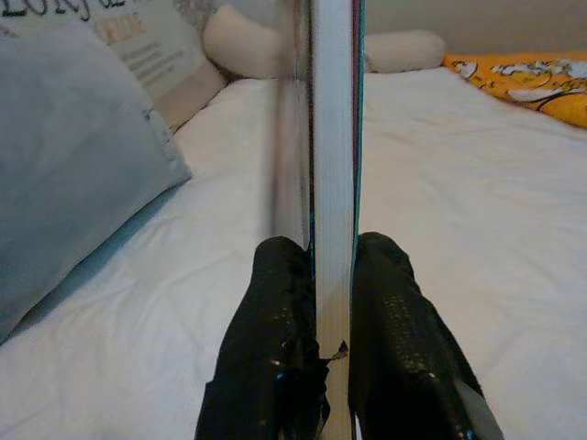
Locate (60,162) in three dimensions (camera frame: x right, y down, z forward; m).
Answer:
(-0.231, -0.058, 0.374)

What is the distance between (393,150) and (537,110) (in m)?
0.383

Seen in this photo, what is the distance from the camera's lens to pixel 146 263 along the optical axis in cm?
42.9

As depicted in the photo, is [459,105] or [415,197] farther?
[459,105]

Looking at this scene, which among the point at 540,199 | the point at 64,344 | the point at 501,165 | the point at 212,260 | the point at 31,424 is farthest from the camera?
the point at 501,165

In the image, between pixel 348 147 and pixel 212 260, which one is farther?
pixel 212 260

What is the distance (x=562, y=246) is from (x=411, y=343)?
0.468 m

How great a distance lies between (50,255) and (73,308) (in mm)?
59

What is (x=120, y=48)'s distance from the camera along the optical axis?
28.38 inches

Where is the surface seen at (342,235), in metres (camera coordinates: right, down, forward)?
(0.010, 0.003, 0.076)

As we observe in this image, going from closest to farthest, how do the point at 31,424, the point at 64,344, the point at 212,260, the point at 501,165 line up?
1. the point at 31,424
2. the point at 64,344
3. the point at 212,260
4. the point at 501,165

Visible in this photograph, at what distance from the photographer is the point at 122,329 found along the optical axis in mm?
352

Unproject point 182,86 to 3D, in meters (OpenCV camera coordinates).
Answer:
(-0.273, -0.338, 0.942)

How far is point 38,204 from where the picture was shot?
352mm

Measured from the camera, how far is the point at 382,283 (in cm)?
7.0

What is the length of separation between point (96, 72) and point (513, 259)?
528 mm

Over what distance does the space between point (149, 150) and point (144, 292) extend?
0.663 ft

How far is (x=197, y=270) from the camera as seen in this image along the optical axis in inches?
16.17

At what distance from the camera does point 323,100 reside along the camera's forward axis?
2.88 inches

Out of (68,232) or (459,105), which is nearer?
(68,232)

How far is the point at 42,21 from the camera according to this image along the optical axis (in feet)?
1.804

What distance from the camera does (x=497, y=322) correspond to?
1.120 ft

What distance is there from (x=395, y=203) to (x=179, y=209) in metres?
0.304
